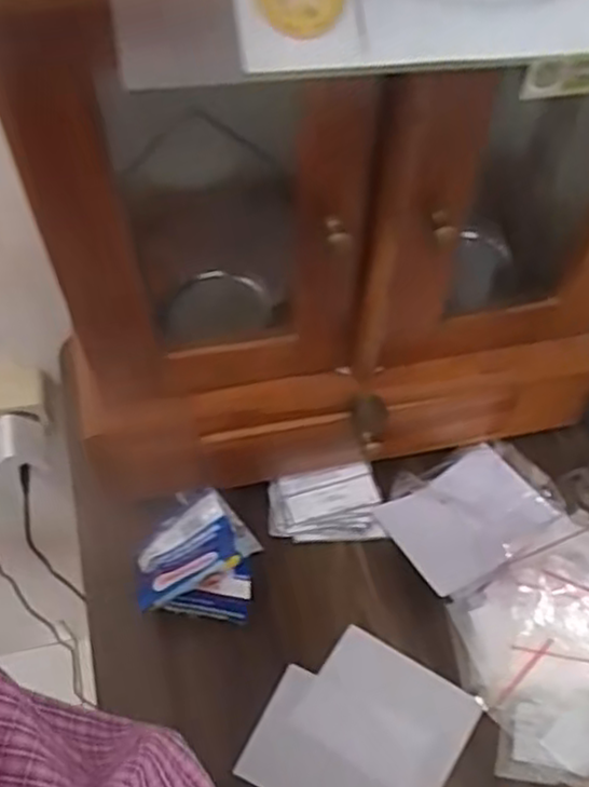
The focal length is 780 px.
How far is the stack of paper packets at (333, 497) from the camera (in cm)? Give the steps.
Opposite edges: (268, 499), (382, 499)
Physical span ≈ 8.9 cm
Span in pixels = 382 - 268 = 114 px
Distance = focal length · physical span / span in pixels = 780 · 8.9 / 114 = 60.9 cm
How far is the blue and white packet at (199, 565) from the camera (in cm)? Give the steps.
Opposite edges: (206, 490), (206, 618)
Physical span ≈ 9.1 cm
Span in pixels = 618 - 490 = 128 px
Distance = focal length · physical span / span in pixels = 780 · 9.1 / 128 = 55.5 cm
